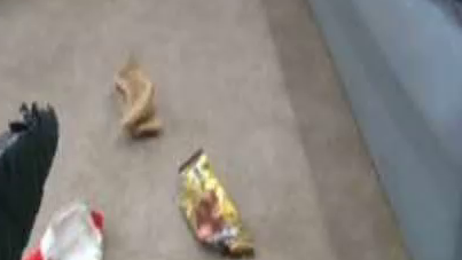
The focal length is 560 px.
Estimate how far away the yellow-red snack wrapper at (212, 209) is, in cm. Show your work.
Real size ≈ 7.2 cm
Endpoints: (188, 222), (231, 200)
Size in pixels = sqrt((231 - 188)^2 + (222 - 200)^2) = 48 px
Distance from the camera = focal length * real size / size in pixels = 560 * 7.2 / 48 = 84.0 cm
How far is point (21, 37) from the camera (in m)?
1.382
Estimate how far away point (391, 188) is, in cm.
87.3
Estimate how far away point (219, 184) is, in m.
0.909
